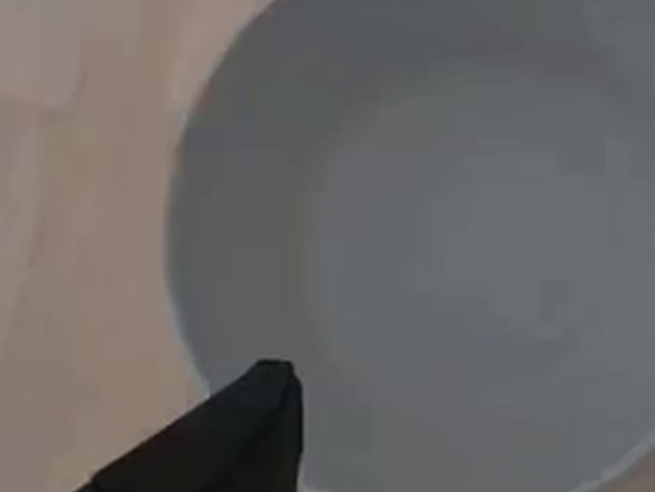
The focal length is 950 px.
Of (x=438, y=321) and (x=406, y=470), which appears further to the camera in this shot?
(x=438, y=321)

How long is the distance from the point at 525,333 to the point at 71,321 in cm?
17.9

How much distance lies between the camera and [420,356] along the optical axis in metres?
0.323

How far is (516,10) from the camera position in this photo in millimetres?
292

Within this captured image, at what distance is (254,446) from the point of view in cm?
8.4

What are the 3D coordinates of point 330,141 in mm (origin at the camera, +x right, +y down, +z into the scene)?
(2, -36, 327)

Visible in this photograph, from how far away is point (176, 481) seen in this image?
0.075 m

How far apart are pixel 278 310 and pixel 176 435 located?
0.231 m

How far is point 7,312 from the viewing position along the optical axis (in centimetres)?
38.9

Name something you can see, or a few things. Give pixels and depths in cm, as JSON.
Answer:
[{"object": "white-grey bowl", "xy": [464, 216], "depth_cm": 31.8}]

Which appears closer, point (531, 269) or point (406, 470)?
point (406, 470)

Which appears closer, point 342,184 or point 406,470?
point 406,470

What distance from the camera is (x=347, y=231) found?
33.8cm

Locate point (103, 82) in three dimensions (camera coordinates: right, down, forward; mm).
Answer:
(-87, -65, 384)

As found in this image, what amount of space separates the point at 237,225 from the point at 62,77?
13.1 cm

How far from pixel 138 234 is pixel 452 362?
0.133 m

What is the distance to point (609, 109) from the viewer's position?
29.7 cm

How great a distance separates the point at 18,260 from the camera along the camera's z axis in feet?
1.278
